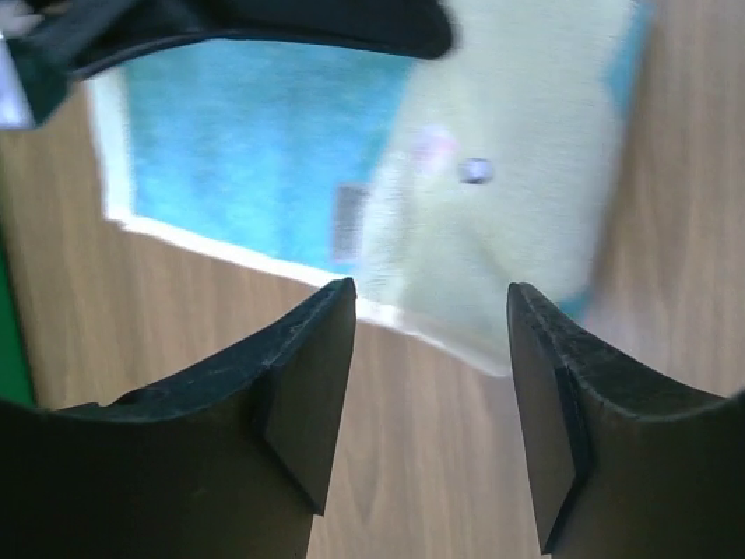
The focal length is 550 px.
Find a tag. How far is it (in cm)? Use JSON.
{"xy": [352, 194], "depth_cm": 23.2}
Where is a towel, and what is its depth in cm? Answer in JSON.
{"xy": [445, 180], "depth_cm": 19.5}
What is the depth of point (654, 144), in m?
0.190
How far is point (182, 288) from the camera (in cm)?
28.7
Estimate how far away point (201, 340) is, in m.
0.287
